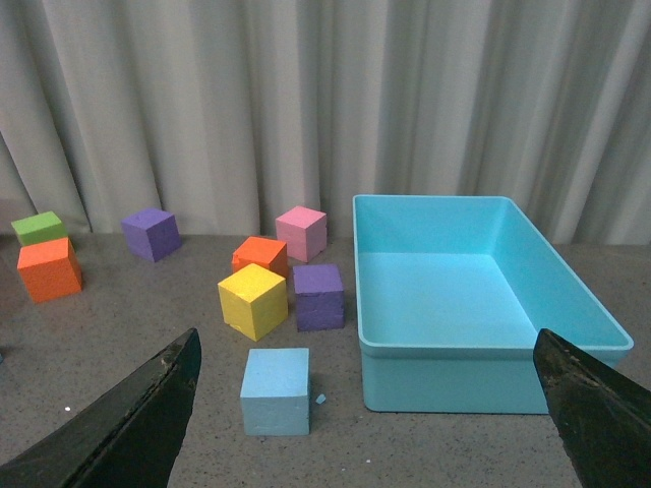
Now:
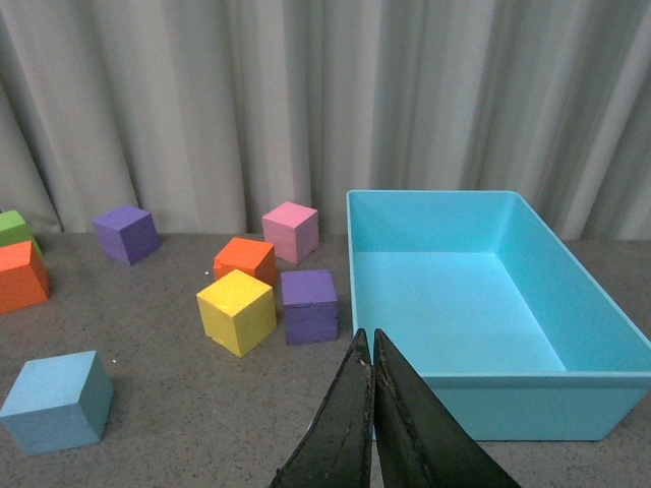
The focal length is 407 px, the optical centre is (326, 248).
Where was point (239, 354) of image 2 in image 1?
[255, 338]
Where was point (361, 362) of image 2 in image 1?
on the gripper
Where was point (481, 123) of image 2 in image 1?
[477, 135]
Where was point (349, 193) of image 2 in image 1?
[355, 198]
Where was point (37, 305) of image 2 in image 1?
[72, 295]
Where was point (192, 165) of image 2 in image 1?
[212, 171]
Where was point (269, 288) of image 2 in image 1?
[282, 279]
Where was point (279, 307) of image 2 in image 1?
[290, 299]
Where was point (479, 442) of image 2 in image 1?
[469, 414]
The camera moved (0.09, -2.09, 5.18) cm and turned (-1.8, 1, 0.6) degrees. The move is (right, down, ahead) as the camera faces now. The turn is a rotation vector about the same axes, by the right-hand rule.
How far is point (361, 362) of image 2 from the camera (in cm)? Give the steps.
In image 1: it moves with the camera, so can't triangulate
Depth by eye ≈ 8.4 cm
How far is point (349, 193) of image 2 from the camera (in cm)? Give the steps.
In image 1: (355, 198)
Lens distortion: small
With the camera's turn undone = (355, 198) rotated by (1.8, -1, -0.6) degrees = (347, 185)
Shift in y = 185 − 193 = -8 px, too small to triangulate
Depth by eye ≈ 57.3 cm
